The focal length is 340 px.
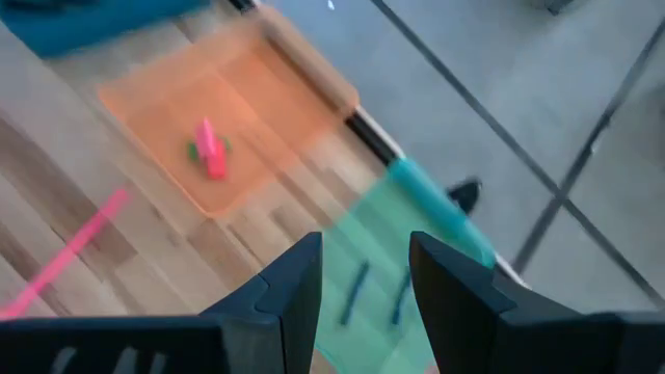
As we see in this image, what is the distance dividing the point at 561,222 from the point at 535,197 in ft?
0.675

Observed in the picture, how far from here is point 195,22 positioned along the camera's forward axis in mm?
484

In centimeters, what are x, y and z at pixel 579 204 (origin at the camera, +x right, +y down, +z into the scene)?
(139.9, 9.7, 194.0)

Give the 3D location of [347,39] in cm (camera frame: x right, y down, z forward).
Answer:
(4.2, -75.3, 170.8)

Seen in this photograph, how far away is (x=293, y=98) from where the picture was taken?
0.498 metres

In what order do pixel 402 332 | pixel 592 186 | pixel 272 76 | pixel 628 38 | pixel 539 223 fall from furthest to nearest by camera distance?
pixel 628 38, pixel 592 186, pixel 539 223, pixel 272 76, pixel 402 332

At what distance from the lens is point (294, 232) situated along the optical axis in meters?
0.437

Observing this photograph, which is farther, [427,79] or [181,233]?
[427,79]

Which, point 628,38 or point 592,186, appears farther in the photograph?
point 628,38

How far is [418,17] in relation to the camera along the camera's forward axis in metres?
1.950

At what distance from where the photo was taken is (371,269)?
0.456 meters

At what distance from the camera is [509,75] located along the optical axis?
2.076 meters

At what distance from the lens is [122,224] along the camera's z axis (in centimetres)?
37.2

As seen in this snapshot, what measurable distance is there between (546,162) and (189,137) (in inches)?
81.58

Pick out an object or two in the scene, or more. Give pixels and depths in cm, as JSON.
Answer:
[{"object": "green eraser", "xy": [192, 153], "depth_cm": 42.2}, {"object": "orange bin", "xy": [145, 104], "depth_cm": 42.1}]

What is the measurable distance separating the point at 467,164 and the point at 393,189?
4.469 ft

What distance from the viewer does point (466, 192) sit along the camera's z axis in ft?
1.695

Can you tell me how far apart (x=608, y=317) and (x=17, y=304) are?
0.453m
